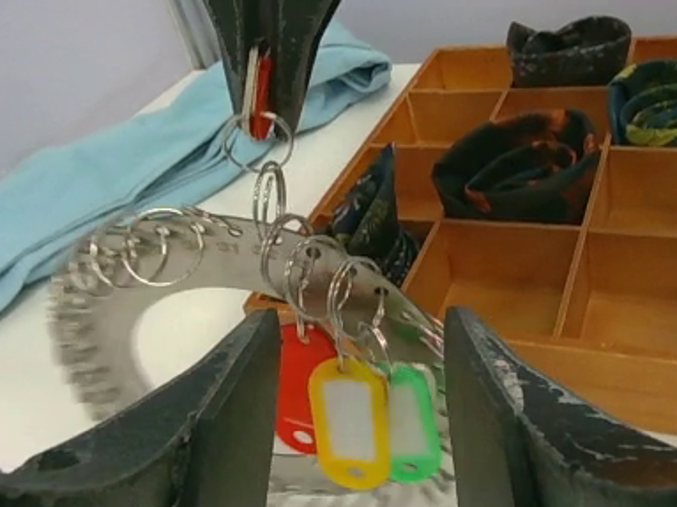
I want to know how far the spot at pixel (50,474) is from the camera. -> 2.7 in
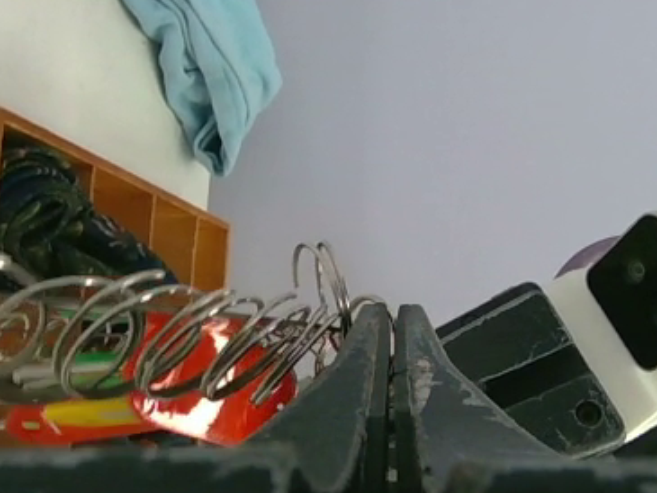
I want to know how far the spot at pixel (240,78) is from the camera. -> 24.6 in
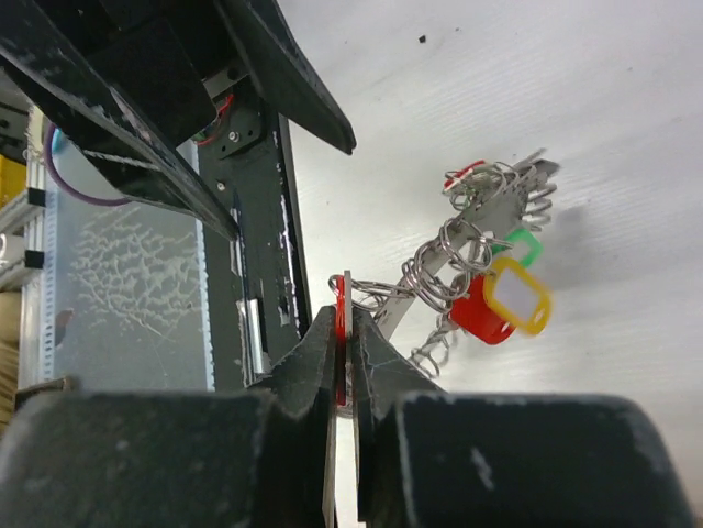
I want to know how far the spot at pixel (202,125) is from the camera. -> 8.1 in
